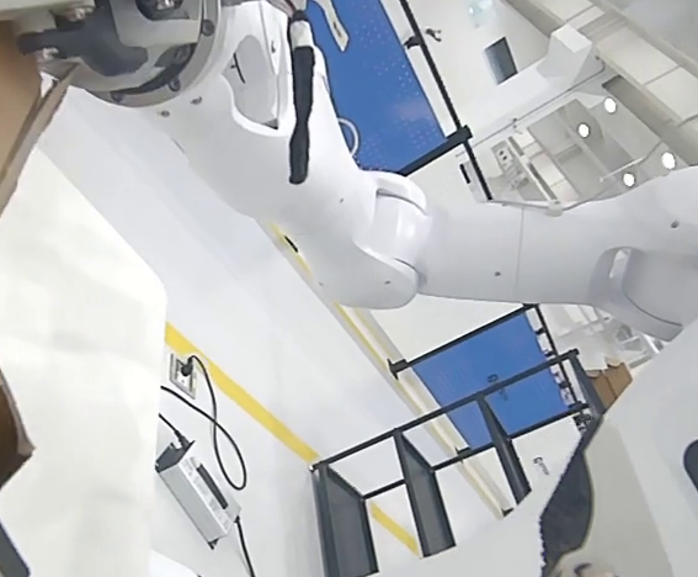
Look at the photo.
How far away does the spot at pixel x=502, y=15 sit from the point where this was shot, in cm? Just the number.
594.9
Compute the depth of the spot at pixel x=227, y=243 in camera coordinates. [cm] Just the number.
277.6
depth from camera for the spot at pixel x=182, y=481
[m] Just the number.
1.449
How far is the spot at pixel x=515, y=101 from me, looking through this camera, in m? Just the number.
5.823
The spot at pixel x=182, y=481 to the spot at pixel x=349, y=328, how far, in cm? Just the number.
238.5
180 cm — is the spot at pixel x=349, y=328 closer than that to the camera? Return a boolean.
false
